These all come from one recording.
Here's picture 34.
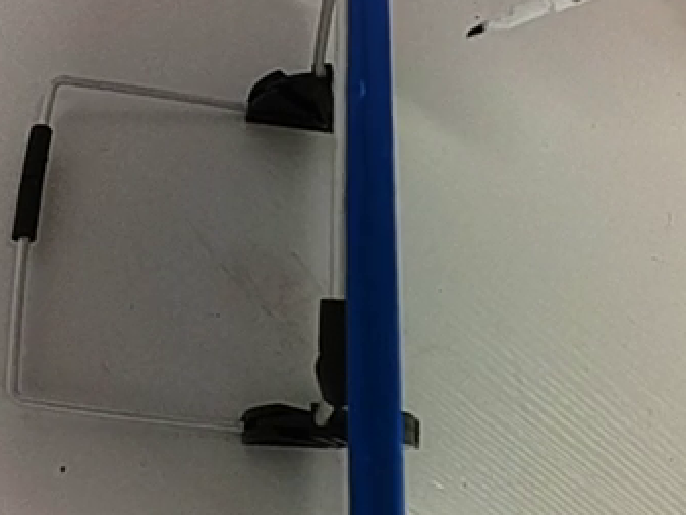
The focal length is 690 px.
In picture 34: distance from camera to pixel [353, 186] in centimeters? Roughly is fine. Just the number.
8
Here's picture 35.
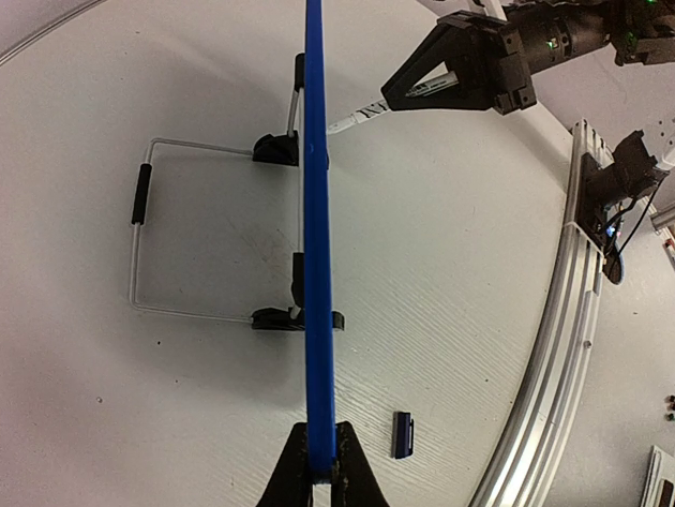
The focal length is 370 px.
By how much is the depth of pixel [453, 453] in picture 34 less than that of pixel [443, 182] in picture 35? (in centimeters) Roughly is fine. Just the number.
11
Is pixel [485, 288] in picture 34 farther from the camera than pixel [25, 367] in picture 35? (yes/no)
yes
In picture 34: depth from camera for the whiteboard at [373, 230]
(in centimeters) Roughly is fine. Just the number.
8
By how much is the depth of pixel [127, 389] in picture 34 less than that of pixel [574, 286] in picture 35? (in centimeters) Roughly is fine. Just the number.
15
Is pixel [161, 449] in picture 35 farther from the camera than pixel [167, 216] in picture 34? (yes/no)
no
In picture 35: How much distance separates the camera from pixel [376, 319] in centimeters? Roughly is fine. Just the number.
32
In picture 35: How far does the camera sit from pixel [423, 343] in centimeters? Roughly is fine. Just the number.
33
